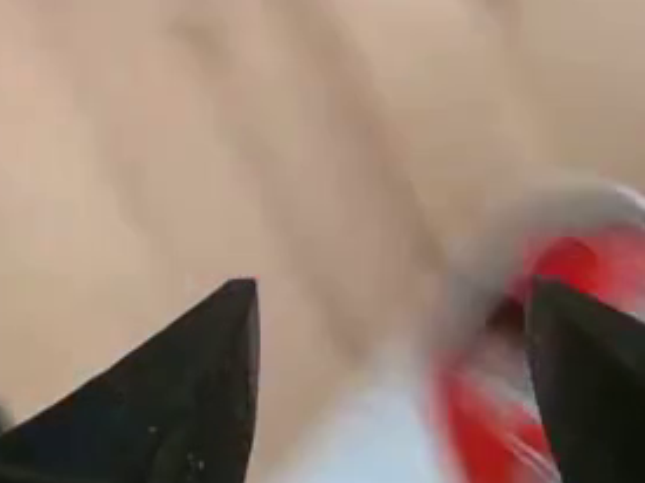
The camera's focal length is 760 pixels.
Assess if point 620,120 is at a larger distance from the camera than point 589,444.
yep

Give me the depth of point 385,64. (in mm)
242

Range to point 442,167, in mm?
246

